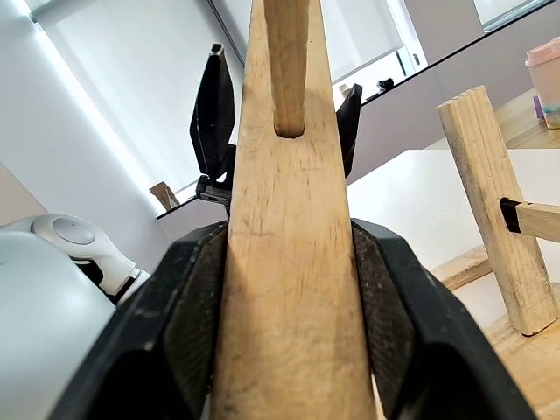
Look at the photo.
Tell me how far into the scene the spot at pixel (366, 248) sits, measured from the camera.
(1) 16.4cm
(2) 7.9cm
(3) 3.8cm
(4) 1.8cm
-> (2)
Distance of the spot at pixel (303, 228) from the lens?
(1) 8.6cm
(2) 5.3cm
-> (1)
Measure the spot at pixel (293, 283) to the spot at pixel (299, 118), straight line.
(1) 3.2cm
(2) 6.0cm
(3) 1.8cm
-> (2)
Estimate the camera's range to the spot at pixel (182, 267).
(1) 6.3cm
(2) 4.0cm
-> (1)
Could you estimate how much farther the spot at pixel (281, 136) is from the camera than the spot at pixel (293, 283)?
(1) 3.7cm
(2) 2.5cm
-> (2)
Looking at this photo, what's the depth of the spot at pixel (299, 118)?
(1) 9.8cm
(2) 6.7cm
(3) 14.4cm
-> (1)
How far is the spot at pixel (297, 131) from where the picture was taken?
(1) 10.1cm
(2) 17.4cm
-> (1)
